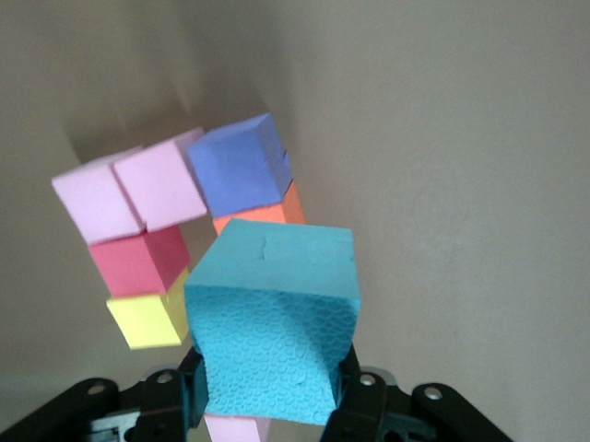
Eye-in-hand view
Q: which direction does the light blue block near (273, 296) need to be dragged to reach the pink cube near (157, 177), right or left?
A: left
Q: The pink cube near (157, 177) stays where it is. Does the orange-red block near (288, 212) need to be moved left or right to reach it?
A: left
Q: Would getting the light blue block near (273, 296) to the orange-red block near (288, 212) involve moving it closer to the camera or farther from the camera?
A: farther
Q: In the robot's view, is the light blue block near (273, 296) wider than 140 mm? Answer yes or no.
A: no
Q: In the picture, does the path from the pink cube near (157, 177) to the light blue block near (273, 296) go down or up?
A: down
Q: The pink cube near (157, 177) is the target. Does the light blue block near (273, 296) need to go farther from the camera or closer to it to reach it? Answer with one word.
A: farther
